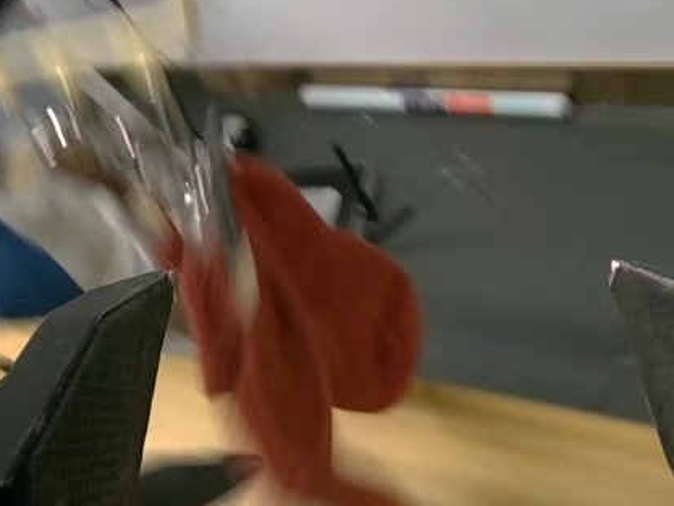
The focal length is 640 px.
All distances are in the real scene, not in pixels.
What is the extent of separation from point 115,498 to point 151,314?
2.6 centimetres

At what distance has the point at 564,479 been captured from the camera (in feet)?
1.029

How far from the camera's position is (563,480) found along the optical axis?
0.314m

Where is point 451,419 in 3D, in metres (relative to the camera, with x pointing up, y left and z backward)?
(-0.091, -0.063, -0.352)

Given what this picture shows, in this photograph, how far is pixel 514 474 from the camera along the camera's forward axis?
1.067 ft

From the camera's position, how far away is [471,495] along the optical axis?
0.330 m

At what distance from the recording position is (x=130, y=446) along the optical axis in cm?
8.5

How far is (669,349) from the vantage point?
0.289ft

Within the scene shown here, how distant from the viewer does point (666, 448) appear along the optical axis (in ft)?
0.300

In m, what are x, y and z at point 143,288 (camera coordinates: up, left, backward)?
(-0.005, 0.028, -0.093)

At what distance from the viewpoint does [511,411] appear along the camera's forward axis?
1.119 ft
